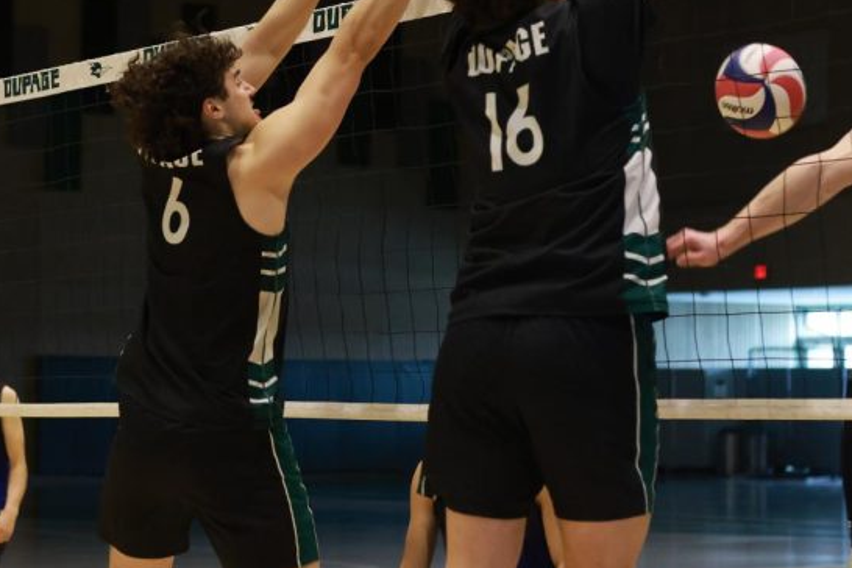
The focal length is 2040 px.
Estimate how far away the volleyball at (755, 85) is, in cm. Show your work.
Opposite edges: (760, 42), (760, 139)
Physical size ~ 24.6 cm
Size in pixels = 139 - 42 = 97 px
Distance = focal length * physical size / size in pixels = 2040 * 24.6 / 97 = 517.4 cm
